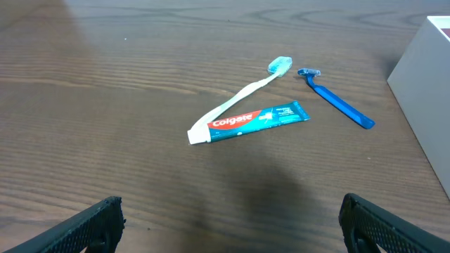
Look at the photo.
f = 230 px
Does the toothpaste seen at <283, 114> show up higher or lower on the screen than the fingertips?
higher
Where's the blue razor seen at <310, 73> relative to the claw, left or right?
right
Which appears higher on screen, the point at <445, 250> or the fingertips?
the fingertips
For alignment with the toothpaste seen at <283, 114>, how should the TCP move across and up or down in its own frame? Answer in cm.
right 7 centimetres and down 4 centimetres
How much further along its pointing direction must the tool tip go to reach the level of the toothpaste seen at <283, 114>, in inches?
7 inches
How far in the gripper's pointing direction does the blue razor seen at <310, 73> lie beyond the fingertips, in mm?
254 millimetres
